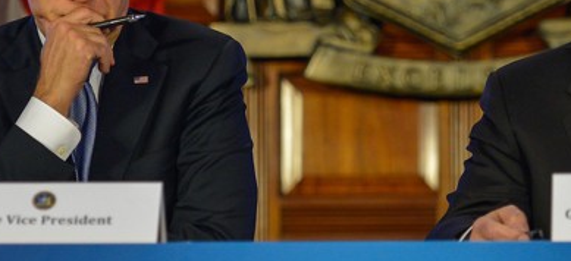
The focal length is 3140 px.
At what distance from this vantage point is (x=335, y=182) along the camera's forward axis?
9092 millimetres

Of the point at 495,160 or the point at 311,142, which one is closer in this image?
the point at 495,160

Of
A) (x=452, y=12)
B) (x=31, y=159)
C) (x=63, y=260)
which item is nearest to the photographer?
(x=63, y=260)

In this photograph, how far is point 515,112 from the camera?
176 inches

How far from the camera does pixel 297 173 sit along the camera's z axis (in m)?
9.07

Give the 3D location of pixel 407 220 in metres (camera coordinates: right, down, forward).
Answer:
(0.35, 0.26, 9.07)

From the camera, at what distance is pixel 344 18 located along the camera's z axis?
8.94 metres

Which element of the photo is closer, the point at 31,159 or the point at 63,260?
the point at 63,260

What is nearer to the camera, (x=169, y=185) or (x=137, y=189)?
(x=137, y=189)

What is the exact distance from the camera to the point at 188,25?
192 inches

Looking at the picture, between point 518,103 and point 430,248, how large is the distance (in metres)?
1.73

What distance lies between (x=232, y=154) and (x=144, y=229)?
1614mm

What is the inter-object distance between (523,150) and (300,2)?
4455 millimetres

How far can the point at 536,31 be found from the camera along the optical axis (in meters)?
9.01

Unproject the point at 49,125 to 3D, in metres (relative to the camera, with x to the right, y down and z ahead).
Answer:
(-0.31, -0.01, 4.08)

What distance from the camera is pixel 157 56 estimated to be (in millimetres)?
4690

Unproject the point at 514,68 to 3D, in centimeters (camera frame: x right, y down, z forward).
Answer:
(34, -9, 462)

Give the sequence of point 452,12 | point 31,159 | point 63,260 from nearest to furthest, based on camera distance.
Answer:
point 63,260 → point 31,159 → point 452,12

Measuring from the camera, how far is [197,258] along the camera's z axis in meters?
2.81

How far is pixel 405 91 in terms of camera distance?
885 centimetres

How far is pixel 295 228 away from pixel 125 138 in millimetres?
4572

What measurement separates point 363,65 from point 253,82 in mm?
344

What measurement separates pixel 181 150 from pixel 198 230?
30cm
